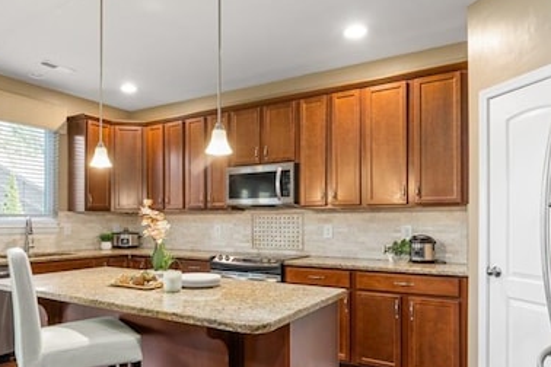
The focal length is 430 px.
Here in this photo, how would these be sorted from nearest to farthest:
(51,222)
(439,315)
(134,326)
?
(134,326)
(439,315)
(51,222)

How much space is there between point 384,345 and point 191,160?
2.83 meters

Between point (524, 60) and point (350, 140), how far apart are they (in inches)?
57.6

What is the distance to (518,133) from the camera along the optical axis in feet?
9.53

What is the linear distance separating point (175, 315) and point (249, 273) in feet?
7.82

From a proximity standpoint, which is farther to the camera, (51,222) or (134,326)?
(51,222)

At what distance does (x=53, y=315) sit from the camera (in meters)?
2.39

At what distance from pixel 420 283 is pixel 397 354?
0.60m

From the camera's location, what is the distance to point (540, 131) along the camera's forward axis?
2.76m

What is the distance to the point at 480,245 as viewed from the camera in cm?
308

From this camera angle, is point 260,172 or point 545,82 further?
point 260,172

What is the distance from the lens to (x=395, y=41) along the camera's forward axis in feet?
12.8

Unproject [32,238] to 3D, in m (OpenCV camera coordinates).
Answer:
(-2.66, 0.59, 4.31)

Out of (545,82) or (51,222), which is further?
(51,222)

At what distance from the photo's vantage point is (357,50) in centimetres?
406

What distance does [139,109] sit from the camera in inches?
226

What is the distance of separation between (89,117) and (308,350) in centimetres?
398

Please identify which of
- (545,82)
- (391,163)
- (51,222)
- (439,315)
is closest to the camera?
(545,82)

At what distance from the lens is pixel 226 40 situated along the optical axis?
12.1 feet

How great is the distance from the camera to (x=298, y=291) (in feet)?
6.91

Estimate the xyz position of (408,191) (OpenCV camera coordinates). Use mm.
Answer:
(1084, 85, 3790)

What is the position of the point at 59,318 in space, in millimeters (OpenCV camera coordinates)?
(-1332, 828, 2403)

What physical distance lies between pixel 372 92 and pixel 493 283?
187 cm
